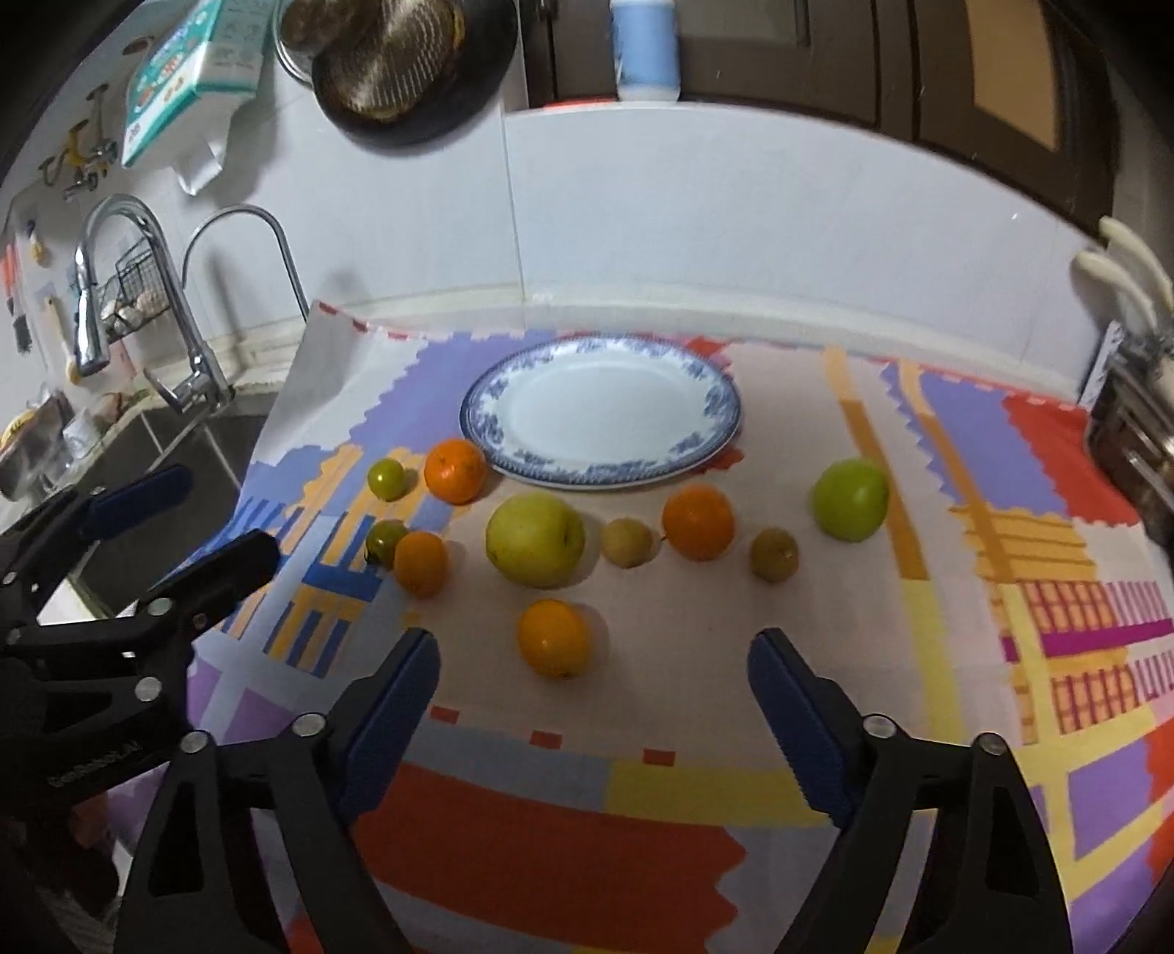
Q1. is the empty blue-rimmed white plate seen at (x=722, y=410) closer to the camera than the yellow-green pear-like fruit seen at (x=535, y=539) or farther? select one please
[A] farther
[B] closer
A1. A

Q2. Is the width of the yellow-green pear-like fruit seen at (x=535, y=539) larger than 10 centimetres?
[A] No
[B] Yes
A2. A

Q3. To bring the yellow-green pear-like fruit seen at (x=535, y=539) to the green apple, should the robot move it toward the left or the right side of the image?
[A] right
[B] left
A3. A

